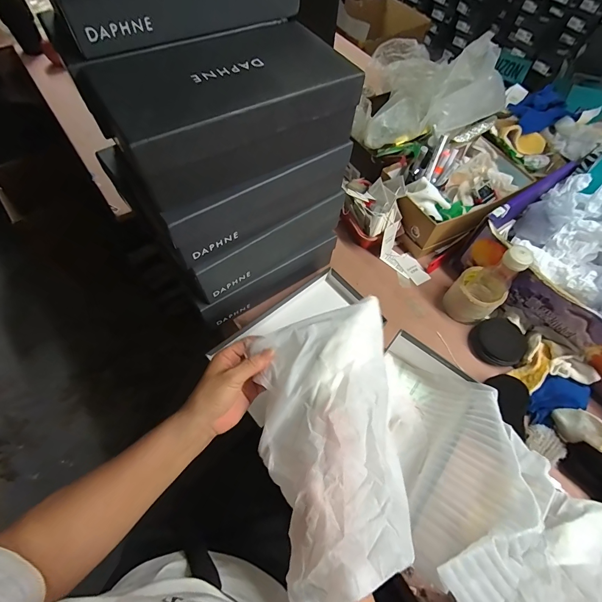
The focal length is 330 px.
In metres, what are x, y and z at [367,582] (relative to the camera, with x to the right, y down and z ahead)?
(0.058, 0.246, 0.284)

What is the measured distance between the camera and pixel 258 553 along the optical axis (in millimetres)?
420

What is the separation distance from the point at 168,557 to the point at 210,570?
2.57 inches

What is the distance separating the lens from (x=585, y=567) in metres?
0.409

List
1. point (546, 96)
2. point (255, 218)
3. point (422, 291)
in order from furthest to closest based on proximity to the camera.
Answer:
point (546, 96)
point (422, 291)
point (255, 218)

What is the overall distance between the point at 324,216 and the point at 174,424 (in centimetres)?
41.3

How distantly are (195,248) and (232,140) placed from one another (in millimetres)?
150

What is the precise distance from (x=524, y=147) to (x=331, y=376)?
2.719 ft

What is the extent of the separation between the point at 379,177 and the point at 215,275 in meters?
0.430

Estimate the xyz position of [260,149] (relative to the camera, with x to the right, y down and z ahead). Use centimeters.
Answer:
(-5.1, -18.9, 40.8)

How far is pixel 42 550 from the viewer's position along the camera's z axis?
29.4 centimetres

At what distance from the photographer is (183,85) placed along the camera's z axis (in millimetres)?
372

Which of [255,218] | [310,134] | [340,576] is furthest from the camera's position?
[255,218]

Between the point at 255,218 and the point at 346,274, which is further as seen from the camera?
the point at 346,274

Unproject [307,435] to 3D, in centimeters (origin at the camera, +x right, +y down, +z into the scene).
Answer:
(0.7, 13.9, 33.7)

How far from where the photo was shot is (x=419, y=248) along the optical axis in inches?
28.37

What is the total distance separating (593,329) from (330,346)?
47.6 centimetres

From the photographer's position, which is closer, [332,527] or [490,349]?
[332,527]

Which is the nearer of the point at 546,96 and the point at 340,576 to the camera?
the point at 340,576

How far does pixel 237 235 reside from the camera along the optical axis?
48.4 cm

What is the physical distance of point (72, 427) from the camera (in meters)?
1.177

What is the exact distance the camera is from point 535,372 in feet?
1.905

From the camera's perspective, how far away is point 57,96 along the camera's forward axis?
3.520 ft
